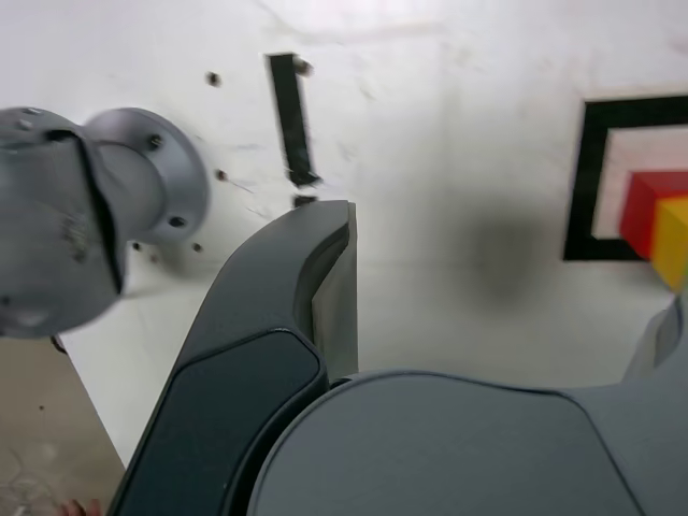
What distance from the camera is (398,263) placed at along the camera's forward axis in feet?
1.034

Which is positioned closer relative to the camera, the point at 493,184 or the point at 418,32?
the point at 418,32

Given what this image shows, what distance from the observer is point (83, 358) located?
45.1 centimetres

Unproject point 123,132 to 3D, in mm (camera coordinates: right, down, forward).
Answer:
(-153, -88, 292)

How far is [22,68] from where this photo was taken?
12.11 inches

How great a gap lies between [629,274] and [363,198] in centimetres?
18.7

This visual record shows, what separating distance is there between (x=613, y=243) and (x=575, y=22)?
138mm

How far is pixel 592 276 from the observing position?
0.943 feet

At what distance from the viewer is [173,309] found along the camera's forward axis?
0.386 meters

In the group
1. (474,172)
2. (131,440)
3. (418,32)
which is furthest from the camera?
(131,440)

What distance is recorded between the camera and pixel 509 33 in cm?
23.3

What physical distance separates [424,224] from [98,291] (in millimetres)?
211

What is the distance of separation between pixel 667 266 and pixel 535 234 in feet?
0.251

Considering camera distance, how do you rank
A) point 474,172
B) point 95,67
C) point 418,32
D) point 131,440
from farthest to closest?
point 131,440, point 95,67, point 474,172, point 418,32

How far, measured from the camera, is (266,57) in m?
0.267

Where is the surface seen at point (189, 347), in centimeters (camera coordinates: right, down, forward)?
(-2.8, 1.6, 7.7)

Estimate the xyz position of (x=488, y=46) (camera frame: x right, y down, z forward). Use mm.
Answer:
(85, -121, 238)

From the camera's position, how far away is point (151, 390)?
44.8 centimetres

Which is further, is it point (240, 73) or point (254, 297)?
point (240, 73)

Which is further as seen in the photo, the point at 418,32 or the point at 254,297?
the point at 418,32

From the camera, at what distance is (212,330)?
0.079 metres

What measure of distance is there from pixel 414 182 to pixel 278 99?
10.6 centimetres

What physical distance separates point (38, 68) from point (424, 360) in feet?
1.218
